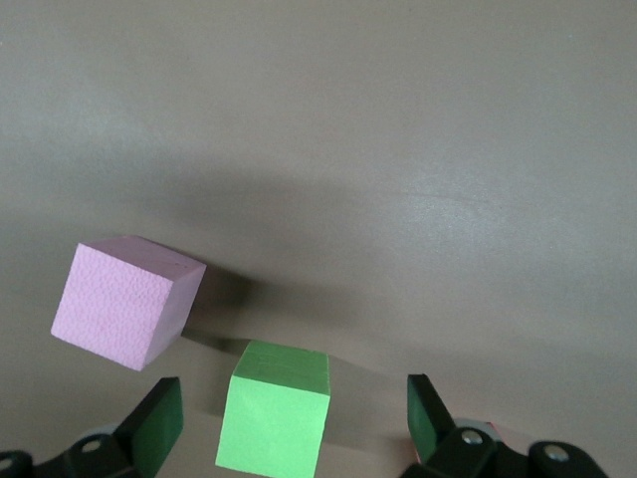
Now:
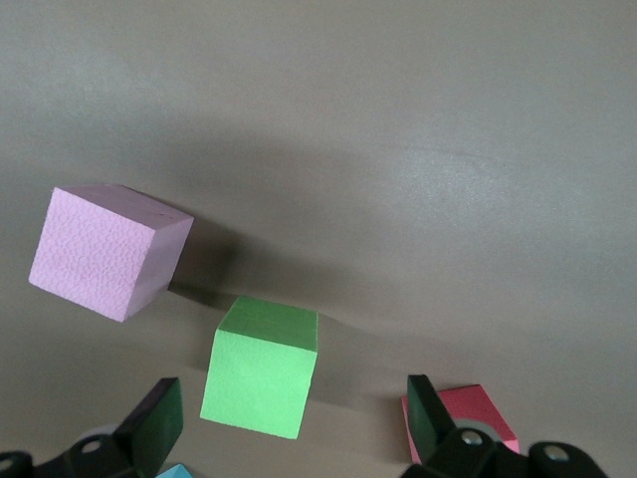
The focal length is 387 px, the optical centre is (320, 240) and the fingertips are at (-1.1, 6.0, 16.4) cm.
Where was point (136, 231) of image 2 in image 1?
[155, 282]
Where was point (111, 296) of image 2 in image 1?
[130, 345]
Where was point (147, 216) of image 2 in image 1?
[164, 267]
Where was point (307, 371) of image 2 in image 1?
[320, 415]
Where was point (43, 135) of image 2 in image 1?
[64, 191]
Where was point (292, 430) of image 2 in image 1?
[307, 475]
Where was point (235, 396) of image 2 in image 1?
[250, 442]
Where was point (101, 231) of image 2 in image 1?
[121, 284]
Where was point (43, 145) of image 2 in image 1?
[64, 201]
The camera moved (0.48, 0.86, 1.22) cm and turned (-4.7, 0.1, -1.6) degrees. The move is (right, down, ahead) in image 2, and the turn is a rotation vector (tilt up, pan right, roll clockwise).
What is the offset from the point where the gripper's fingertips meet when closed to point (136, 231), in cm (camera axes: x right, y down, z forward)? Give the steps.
Same point in image 1: (155, 282)
Lens distortion: small
Corrected for the turn = (155, 282) rotated by (4.7, -0.1, 1.6) degrees = (154, 246)
Disparity in x = 154 − 136 = 18 px
Pixels from centre = 154 − 320 = -166 px
Depth = (focal length × move right − pixels from centre × move ahead) / disparity = (387 × 0.48 − (-166) × 1.22) / 18 = (185.76 − (-202.52)) / 18 = 388.28 / 18 = 21.6 cm
Right of the camera = (x − centre x) × depth / focal length = (136 − 320) × 21.6 / 387 = -10.3 cm
Down from the camera = (y − centre y) × depth / focal length = (231 − 240) × 21.6 / 387 = -0.5 cm
From the fingertips = (right, down, depth) − fingertips = (-10.3, -0.5, 21.6) − (-1.1, 6.0, 16.4) = (-9.2, -6.5, 5.2) cm
If I closed now, would that point be between the fingertips? no
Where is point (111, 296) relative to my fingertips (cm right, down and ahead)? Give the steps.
Same point in image 1: (130, 345)
Lens distortion: small
Corrected for the turn = (130, 345) rotated by (4.7, -0.1, 1.6) degrees = (130, 306)
Disparity in x = 130 − 111 = 19 px
Pixels from centre = 130 − 320 = -190 px
Depth = (focal length × move right − pixels from centre × move ahead) / disparity = (387 × 0.48 − (-190) × 1.22) / 19 = (185.76 − (-231.8)) / 19 = 417.56 / 19 = 22.0 cm
Right of the camera = (x − centre x) × depth / focal length = (111 − 320) × 22.0 / 387 = -11.9 cm
Down from the camera = (y − centre y) × depth / focal length = (296 − 240) × 22.0 / 387 = 3.2 cm
From the fingertips = (right, down, depth) − fingertips = (-11.9, 3.2, 22.0) − (-1.1, 6.0, 16.4) = (-10.8, -2.8, 5.6) cm
If I closed now, would that point be between the fingertips? no
